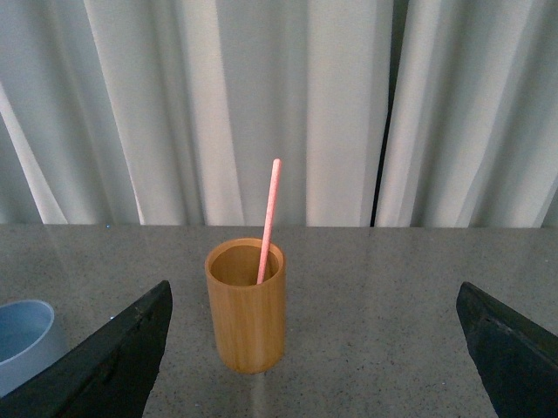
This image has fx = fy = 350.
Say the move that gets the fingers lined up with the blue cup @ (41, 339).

214 mm to the left and 173 mm down in the tool frame.

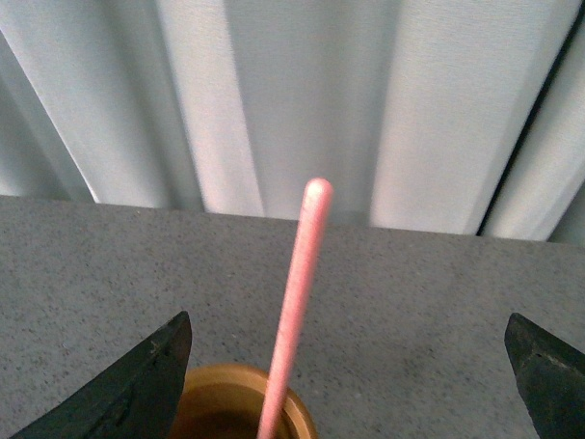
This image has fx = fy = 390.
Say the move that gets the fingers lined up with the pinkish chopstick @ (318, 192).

5 mm to the left and 24 mm up in the tool frame.

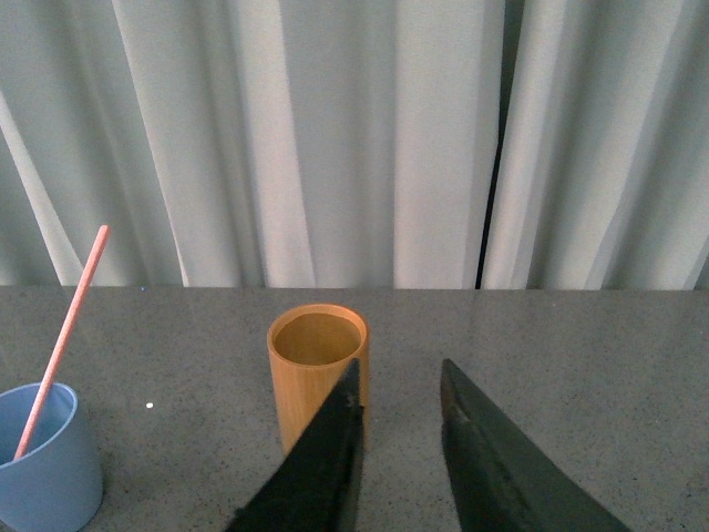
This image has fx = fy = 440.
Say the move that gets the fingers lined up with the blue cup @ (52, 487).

219 mm to the left and 213 mm down in the tool frame.

